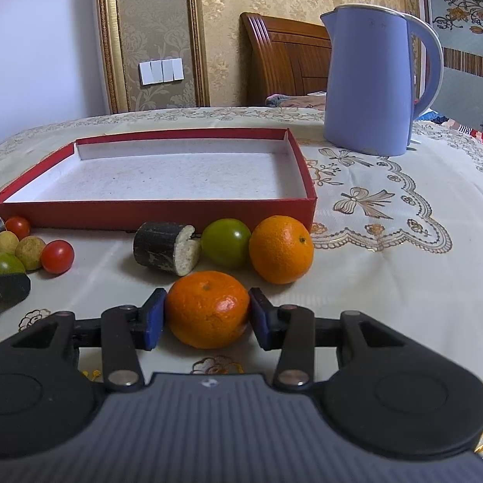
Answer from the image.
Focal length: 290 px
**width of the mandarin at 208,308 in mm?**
37mm.

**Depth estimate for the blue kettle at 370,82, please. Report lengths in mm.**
331mm.

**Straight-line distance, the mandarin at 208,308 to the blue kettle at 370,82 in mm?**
394mm.

